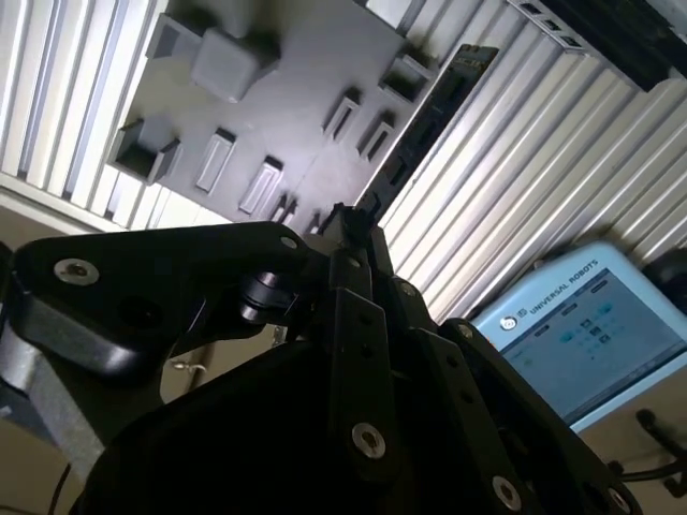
Depth reading at the spot at [509, 230] in inches? -> In camera coordinates, the spot at [509, 230] has a depth of 16.7 inches.
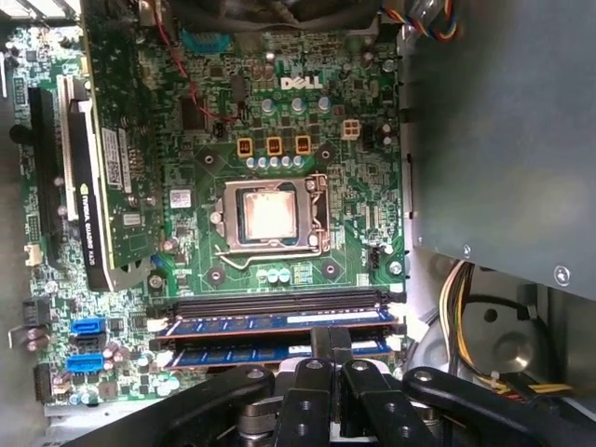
Depth reading at the spot at [170, 302] in inches? -> In camera coordinates, the spot at [170, 302] has a depth of 9.4 inches.
